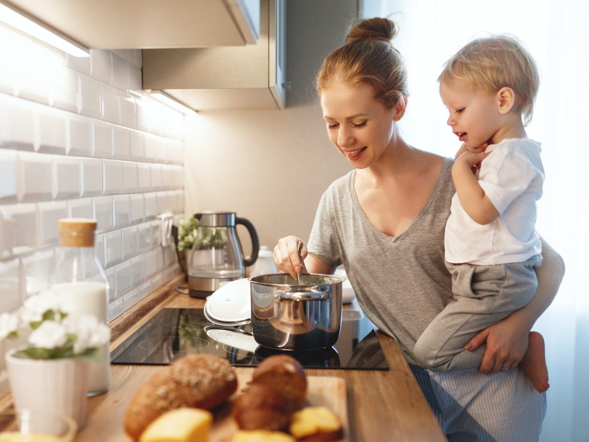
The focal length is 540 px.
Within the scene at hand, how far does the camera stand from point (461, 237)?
4.04 feet

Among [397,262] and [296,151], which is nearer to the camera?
[397,262]

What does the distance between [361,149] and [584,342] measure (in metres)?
1.41

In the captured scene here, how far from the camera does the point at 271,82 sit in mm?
1643

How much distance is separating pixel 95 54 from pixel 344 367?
92cm

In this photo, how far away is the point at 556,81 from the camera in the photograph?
2.06 metres

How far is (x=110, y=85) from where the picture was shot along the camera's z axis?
138 centimetres

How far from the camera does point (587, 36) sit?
2049 mm

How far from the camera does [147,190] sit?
1.73m

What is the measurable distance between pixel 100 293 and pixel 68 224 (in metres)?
0.12

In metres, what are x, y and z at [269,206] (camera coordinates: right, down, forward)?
(-0.10, -0.06, 2.26)

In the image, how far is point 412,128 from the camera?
219 centimetres

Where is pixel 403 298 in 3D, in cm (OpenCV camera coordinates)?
(28, 20, 136)

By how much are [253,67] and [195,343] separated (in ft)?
2.82

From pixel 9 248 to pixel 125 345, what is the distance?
1.20ft

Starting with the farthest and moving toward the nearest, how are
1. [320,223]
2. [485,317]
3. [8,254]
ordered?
[320,223] → [485,317] → [8,254]

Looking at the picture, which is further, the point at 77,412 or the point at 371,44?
the point at 371,44

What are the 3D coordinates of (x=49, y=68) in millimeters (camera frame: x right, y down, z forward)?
(-472, -295, 1040)

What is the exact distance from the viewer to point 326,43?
7.13 feet

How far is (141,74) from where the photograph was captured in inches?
63.4

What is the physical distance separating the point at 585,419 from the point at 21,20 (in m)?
2.36

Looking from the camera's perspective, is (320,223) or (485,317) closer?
(485,317)

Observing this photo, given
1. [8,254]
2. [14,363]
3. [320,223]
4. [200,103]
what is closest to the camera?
[14,363]
